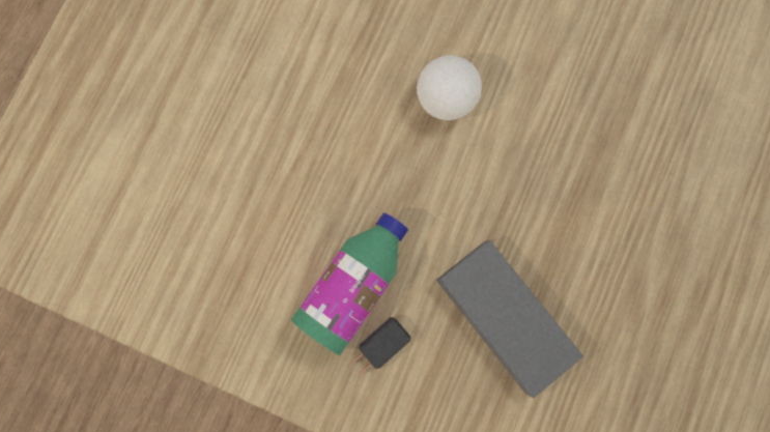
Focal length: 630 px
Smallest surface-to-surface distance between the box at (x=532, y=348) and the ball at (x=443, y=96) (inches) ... 4.9
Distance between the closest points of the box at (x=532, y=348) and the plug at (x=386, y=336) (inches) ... 2.1
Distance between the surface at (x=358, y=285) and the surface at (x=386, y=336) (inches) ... 2.7
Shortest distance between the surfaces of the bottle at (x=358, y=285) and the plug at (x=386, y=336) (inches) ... 0.5
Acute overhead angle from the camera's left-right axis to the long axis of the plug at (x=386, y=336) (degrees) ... 41
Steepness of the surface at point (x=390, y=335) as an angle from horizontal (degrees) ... 0
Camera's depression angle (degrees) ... 82
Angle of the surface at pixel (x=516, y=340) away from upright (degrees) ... 90
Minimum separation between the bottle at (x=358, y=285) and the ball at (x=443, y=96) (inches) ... 4.3
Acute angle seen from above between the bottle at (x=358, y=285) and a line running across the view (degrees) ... 55
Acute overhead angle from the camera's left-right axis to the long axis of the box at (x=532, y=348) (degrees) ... 52
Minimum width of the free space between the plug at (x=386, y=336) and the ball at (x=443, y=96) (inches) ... 7.9
